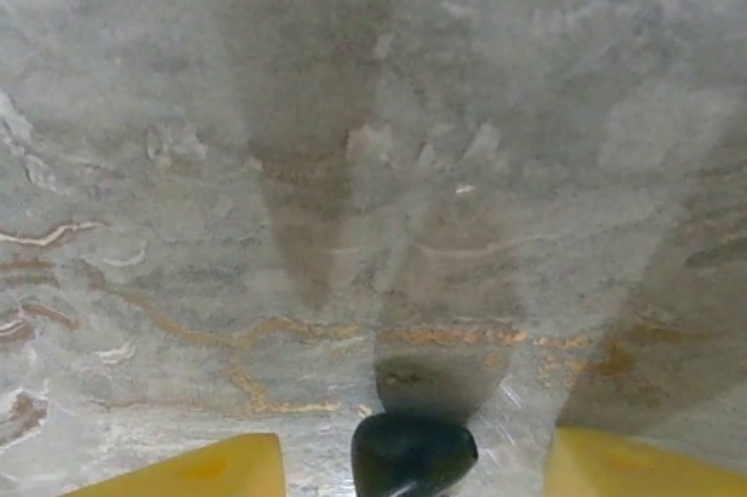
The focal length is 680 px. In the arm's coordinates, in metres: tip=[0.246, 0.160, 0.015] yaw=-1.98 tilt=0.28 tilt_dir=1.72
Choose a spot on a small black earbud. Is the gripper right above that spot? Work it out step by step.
Small black earbud: pixel (413, 475)
Going straight down, the gripper lands at: (414, 462)
Offset right in the picture: about 0.001 m
Offset up in the picture: about 0.004 m
Picture right, in the arm's axes = (cos(yaw), sin(yaw)) = (cos(-1.98), sin(-1.98)) = (-0.398, -0.917)
Picture up, in the arm's axes = (-sin(yaw), cos(yaw)) = (0.917, -0.398)
Move = offset right * picture right + offset up * picture up = 0.001 * (-0.398, -0.917) + 0.004 * (0.917, -0.398) = (0.003, -0.003) m
New position = tip + move = (0.246, 0.160) + (0.003, -0.003) = (0.249, 0.157) m
Length of the move = sqrt(0.003^2 + (-0.003)^2) = 0.004 m
Lined up (within 0.02 m)? 0.004 < 0.02, so yes
